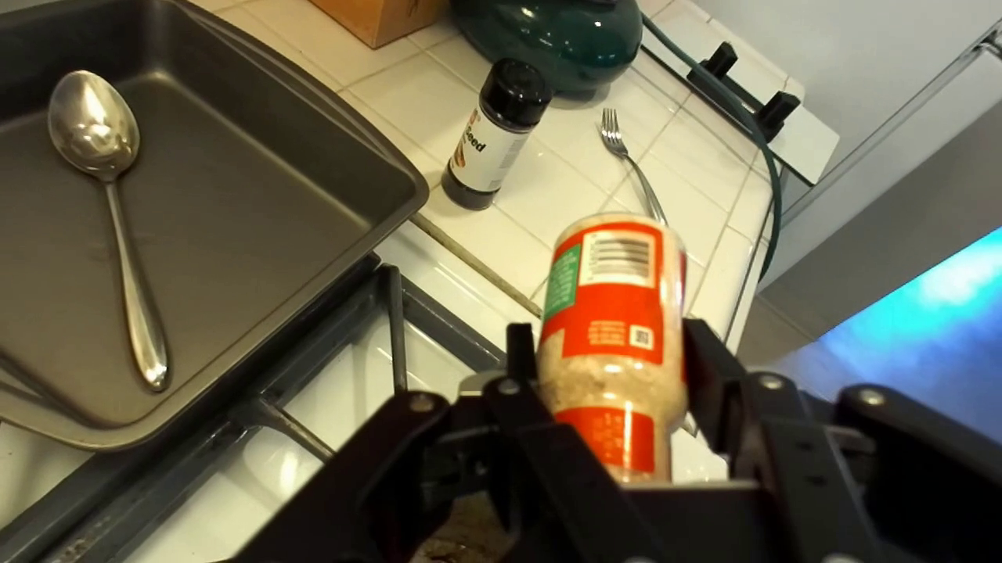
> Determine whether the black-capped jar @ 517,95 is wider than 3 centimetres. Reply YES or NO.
YES.
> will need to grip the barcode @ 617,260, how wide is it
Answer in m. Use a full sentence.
The width across the barcode @ 617,260 works out to 0.020 metres.
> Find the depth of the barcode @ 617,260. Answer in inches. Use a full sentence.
The barcode @ 617,260 appears at a camera distance of 6.5 inches.
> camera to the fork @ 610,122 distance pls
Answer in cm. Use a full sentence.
The fork @ 610,122 sits 59.3 centimetres from the camera.
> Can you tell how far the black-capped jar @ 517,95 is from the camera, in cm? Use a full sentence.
The black-capped jar @ 517,95 appears at a camera distance of 36.8 centimetres.
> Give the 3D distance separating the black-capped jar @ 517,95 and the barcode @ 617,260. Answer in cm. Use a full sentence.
The straight-line distance between the black-capped jar @ 517,95 and the barcode @ 617,260 is 23.6 centimetres.
